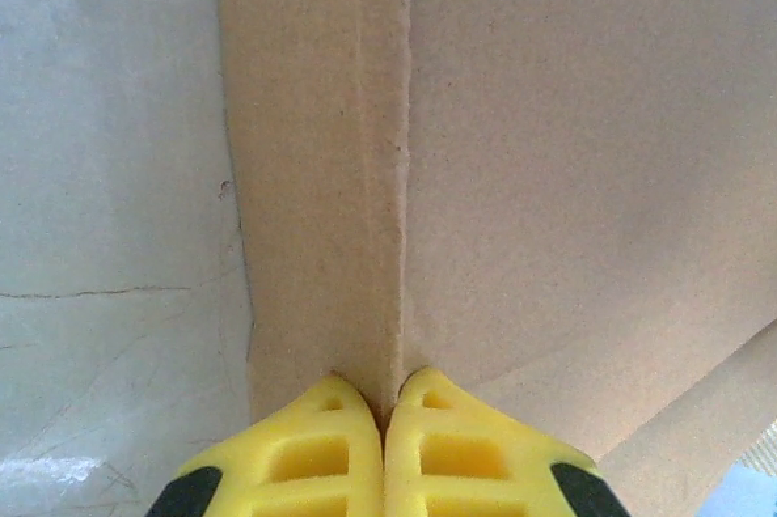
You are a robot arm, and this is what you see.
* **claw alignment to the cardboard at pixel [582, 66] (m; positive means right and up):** 0.043, 0.053
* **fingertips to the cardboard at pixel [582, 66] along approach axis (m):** 0.043
